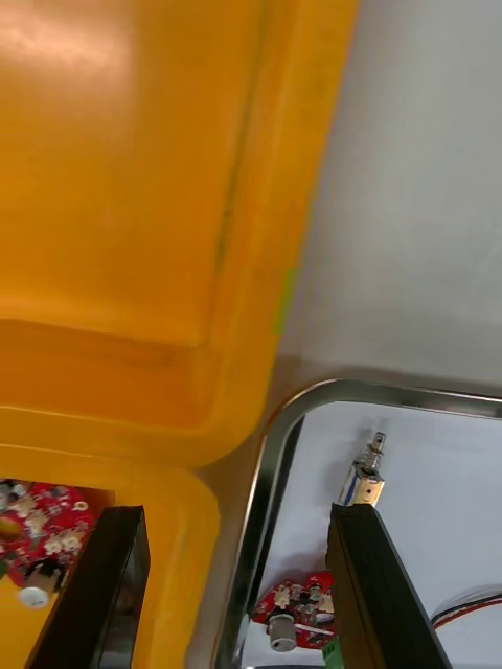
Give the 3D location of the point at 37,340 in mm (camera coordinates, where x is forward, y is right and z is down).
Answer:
(187, -93, 7)

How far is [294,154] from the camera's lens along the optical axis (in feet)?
0.39

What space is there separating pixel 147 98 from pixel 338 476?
8.43 inches

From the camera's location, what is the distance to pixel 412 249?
19.9 centimetres

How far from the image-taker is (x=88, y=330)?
0.650ft

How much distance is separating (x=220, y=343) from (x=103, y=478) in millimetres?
65

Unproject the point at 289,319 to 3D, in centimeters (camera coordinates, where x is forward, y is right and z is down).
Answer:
(20.5, 2.4, -0.2)

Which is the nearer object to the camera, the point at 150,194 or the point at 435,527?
the point at 150,194

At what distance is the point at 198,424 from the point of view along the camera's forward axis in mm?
147

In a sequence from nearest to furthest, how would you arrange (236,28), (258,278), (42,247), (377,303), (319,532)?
(258,278) < (236,28) < (42,247) < (377,303) < (319,532)

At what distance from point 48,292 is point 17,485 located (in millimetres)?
100

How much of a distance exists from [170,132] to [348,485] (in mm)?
204

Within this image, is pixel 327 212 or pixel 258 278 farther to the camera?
pixel 327 212

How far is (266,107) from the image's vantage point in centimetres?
14.0

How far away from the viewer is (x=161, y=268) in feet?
0.63

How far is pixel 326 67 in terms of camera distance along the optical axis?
0.11 metres

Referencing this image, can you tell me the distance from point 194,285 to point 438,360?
5.33 inches

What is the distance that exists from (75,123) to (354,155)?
0.396 feet

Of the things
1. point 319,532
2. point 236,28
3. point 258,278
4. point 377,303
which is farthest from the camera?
point 319,532

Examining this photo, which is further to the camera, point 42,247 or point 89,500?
point 89,500

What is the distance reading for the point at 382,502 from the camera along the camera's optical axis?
0.24 meters

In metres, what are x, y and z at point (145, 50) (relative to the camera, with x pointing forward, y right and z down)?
(0.164, -0.038, -0.111)

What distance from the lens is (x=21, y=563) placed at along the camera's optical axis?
22.8cm
